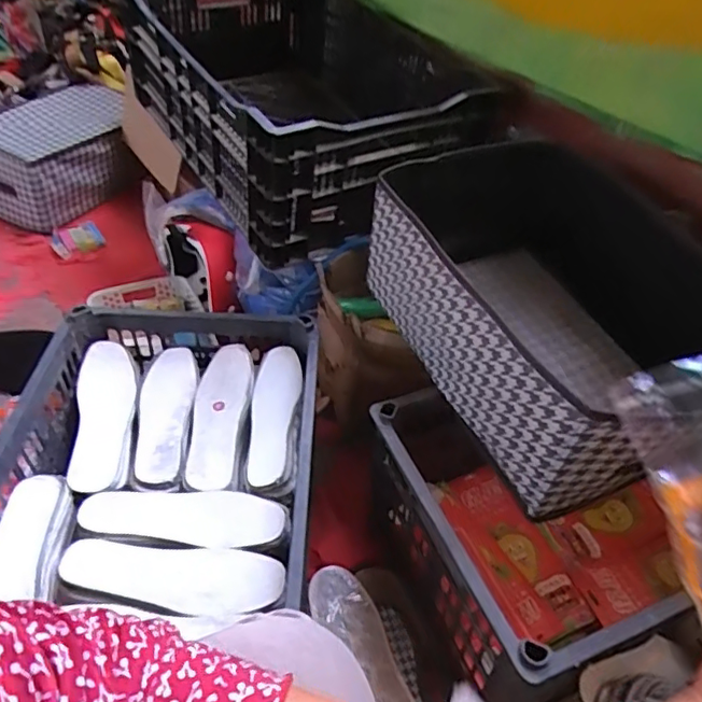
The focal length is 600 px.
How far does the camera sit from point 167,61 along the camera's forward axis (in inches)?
38.44

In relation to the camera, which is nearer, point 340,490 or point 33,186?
point 340,490

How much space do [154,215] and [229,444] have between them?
69.7 cm

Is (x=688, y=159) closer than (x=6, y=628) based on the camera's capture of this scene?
No

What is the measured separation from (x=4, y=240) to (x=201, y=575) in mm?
1238

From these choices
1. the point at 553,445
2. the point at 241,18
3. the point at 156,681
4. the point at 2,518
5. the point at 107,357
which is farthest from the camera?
the point at 241,18

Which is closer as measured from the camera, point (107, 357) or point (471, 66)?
point (107, 357)

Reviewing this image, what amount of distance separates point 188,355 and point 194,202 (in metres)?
0.44

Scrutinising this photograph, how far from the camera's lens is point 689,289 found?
916 millimetres

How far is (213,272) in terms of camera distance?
1.14 m

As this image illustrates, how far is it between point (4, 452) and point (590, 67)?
94.5 centimetres

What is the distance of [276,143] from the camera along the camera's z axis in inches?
29.35

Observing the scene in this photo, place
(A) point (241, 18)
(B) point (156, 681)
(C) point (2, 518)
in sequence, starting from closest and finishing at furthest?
(B) point (156, 681), (C) point (2, 518), (A) point (241, 18)

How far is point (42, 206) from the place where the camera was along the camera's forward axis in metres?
1.53

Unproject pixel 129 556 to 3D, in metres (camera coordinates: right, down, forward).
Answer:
(-0.235, 0.218, 0.646)

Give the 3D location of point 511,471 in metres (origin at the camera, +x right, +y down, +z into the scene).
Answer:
(0.171, 0.127, 0.640)

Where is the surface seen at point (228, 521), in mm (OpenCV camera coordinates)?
(-135, 189, 673)

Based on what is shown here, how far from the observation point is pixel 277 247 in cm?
89.3

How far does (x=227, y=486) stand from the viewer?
28.46 inches

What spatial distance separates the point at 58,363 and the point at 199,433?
21.1 centimetres

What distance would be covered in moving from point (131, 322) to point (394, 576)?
0.50m

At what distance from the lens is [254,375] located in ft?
2.76

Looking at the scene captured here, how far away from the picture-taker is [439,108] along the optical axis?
881mm
